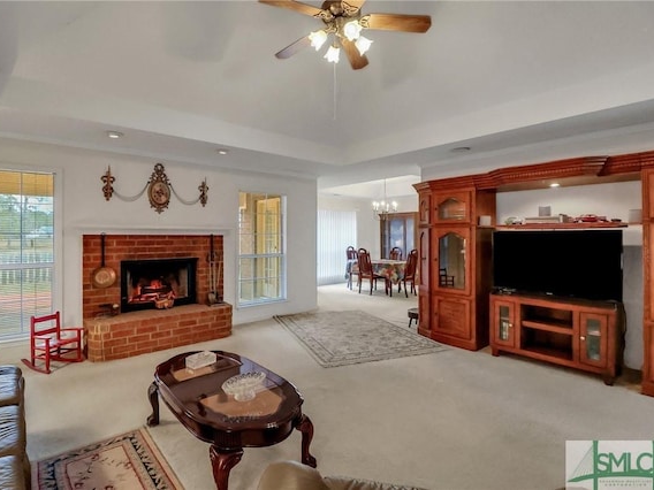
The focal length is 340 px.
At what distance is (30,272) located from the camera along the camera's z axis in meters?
3.59

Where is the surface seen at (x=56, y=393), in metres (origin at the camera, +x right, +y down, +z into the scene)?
(-2.29, 1.26, 2.81)

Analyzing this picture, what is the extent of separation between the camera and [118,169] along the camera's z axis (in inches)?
159

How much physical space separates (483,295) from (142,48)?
4324 millimetres

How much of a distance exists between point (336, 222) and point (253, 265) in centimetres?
477

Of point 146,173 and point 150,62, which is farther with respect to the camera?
point 146,173

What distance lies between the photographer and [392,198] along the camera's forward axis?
9979 millimetres

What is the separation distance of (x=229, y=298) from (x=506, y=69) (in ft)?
14.1

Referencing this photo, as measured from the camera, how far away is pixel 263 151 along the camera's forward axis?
418 centimetres

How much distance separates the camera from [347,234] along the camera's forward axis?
1014cm

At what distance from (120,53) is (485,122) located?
3.43 metres

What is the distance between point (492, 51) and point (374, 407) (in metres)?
3.04

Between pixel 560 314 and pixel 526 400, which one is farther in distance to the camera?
pixel 560 314

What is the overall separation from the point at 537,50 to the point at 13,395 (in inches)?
171

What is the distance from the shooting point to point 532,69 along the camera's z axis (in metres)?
2.94

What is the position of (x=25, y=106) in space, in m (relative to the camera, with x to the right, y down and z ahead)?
(-2.53, -1.16, 2.77)

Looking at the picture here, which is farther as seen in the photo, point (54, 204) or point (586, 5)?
point (54, 204)

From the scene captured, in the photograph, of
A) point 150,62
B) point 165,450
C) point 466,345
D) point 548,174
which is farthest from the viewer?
point 466,345

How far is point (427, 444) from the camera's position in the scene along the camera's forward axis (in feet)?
7.40

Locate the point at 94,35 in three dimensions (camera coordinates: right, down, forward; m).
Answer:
(-1.74, -1.57, 2.49)

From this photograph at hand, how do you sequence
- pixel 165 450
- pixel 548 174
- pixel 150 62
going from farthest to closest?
pixel 548 174 > pixel 150 62 > pixel 165 450

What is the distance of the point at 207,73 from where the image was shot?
3033mm

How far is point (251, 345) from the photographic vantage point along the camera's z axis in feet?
13.7
